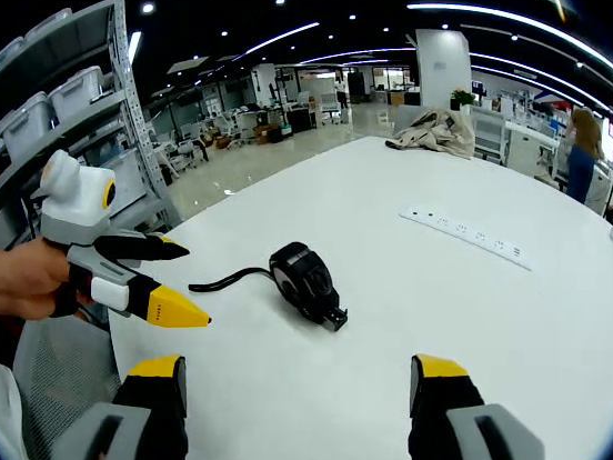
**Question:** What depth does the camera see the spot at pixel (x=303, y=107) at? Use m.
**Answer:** Approximately 5.096 m

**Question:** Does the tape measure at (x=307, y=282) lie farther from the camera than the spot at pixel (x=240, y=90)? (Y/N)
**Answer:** N

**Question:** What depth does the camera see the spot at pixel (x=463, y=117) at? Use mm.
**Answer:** Approximately 831 mm

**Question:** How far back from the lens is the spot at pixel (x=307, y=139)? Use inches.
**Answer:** Approximately 170.6 in

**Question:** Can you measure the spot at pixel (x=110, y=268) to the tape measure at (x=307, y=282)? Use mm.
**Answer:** Approximately 196 mm

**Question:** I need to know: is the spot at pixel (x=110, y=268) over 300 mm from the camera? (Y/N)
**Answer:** N

